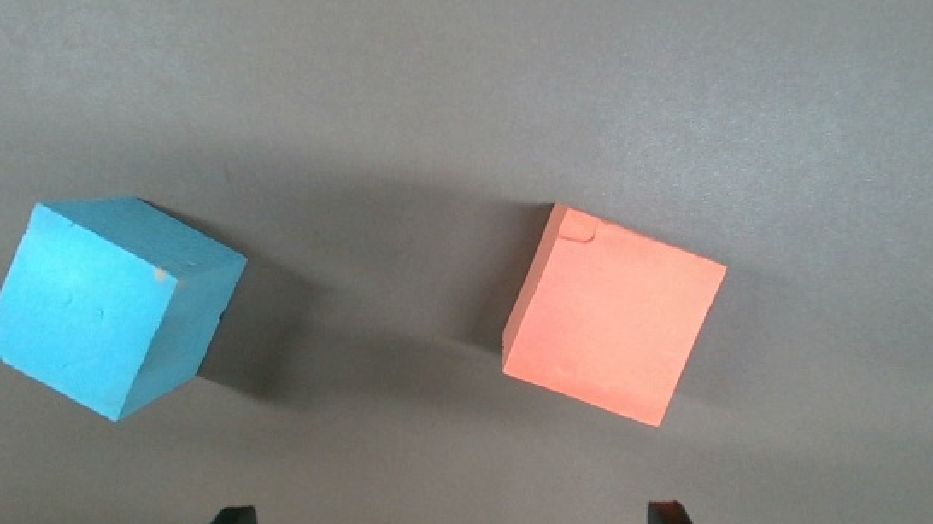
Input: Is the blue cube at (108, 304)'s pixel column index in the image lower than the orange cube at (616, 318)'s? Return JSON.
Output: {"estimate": "yes"}
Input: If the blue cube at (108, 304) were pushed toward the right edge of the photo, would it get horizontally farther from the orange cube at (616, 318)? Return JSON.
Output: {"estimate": "no"}
